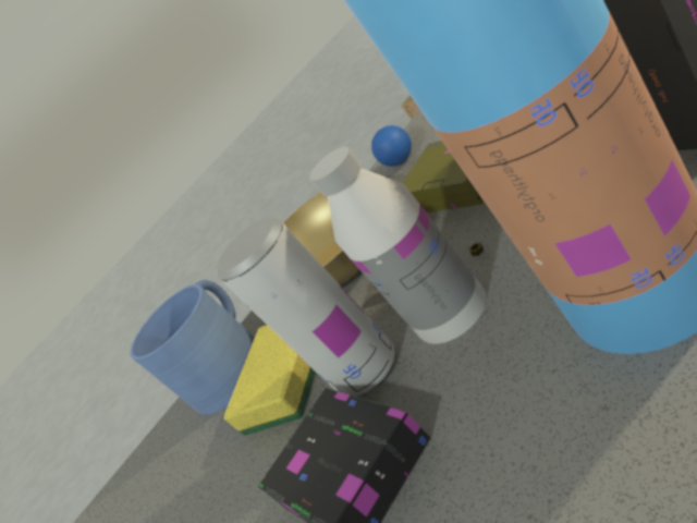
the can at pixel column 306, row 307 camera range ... 0.41 m.
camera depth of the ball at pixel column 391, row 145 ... 0.66 m.
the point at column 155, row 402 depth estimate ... 2.71 m.
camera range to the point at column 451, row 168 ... 0.55 m.
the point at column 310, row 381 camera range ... 0.50 m.
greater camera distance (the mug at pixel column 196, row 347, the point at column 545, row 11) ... The mug at pixel column 196, row 347.
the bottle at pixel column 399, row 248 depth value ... 0.39 m.
